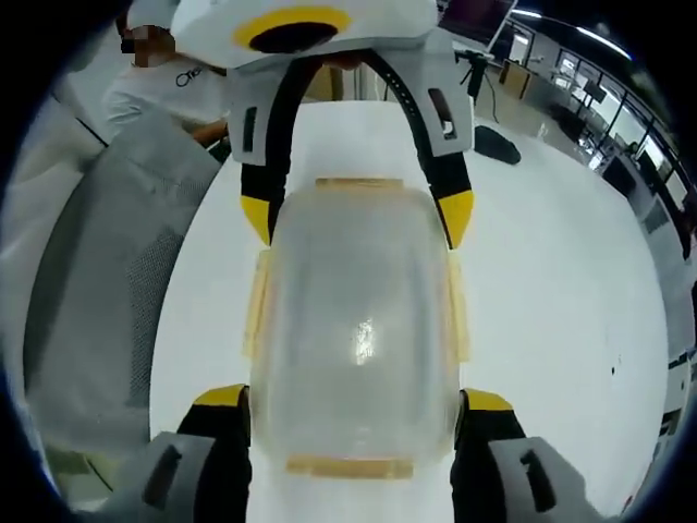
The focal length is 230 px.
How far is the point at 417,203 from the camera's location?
0.512ft

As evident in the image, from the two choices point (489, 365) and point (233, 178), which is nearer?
point (489, 365)

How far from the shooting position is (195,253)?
22.3cm

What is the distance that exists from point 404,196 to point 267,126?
106 mm

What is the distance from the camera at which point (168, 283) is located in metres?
0.229

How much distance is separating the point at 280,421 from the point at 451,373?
10.0 centimetres

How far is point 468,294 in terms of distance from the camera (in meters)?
0.191

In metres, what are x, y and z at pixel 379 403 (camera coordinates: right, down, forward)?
(0.016, 0.066, 0.107)

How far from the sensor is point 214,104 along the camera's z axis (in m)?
0.441

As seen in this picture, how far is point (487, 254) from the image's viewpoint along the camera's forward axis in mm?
208

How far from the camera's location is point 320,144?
0.289 metres

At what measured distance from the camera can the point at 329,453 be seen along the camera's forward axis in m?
0.095

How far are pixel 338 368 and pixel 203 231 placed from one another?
9.26 inches

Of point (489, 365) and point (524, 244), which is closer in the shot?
point (489, 365)

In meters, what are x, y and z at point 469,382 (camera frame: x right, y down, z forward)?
(0.101, 0.088, 0.160)

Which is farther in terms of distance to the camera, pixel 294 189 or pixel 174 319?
pixel 294 189

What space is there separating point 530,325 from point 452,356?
134 millimetres
